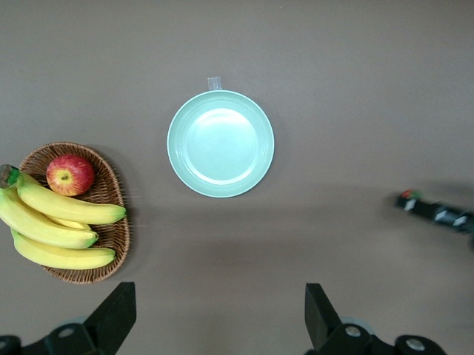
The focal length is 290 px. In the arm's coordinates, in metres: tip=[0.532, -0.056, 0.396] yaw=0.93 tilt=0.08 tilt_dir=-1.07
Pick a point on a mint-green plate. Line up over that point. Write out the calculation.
Mint-green plate: pixel (221, 140)
Going straight down, the gripper lands at: (240, 181)
Error right in the picture ≈ -0.037 m
Error up in the picture ≈ 0.077 m
Picture right, in the arm's axes = (cos(yaw), sin(yaw)) = (cos(0.93), sin(0.93)) = (0.598, 0.802)
Picture up, in the arm's axes = (-sin(yaw), cos(yaw)) = (-0.802, 0.598)
Move = error right × picture right + error up × picture up = -0.037 × (0.598, 0.802) + 0.077 × (-0.802, 0.598) = (-0.084, 0.016) m
Goal = tip + move = (0.532, -0.056) + (-0.084, 0.016) = (0.448, -0.040) m
Length of the move = √((-0.084)² + 0.016²) = 0.086 m
Already lined up (within 0.02 m)? 0.086 ≥ 0.02, so no
